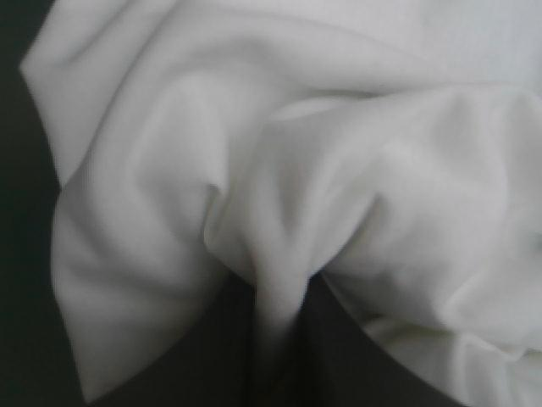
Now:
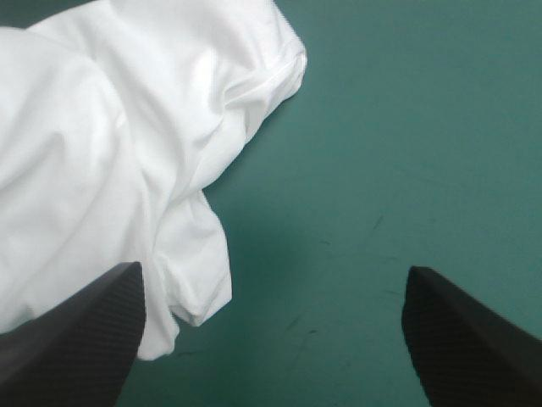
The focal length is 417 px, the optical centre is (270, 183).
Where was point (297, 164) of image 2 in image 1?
out of view
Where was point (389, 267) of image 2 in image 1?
out of view
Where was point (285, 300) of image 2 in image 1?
out of view
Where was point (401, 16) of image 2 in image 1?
out of view
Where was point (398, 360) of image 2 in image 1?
out of view
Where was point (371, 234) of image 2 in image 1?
out of view
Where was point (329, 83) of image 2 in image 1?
out of view
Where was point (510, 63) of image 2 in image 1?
out of view
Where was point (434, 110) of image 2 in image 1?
out of view
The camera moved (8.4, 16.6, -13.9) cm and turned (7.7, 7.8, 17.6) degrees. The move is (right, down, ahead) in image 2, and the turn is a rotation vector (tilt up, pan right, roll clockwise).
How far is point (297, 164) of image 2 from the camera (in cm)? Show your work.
Same point in image 1: out of view, so can't triangulate
Depth by eye ≈ 27.4 cm
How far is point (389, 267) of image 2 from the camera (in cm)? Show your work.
Same point in image 1: out of view, so can't triangulate
Depth by eye ≈ 27.5 cm
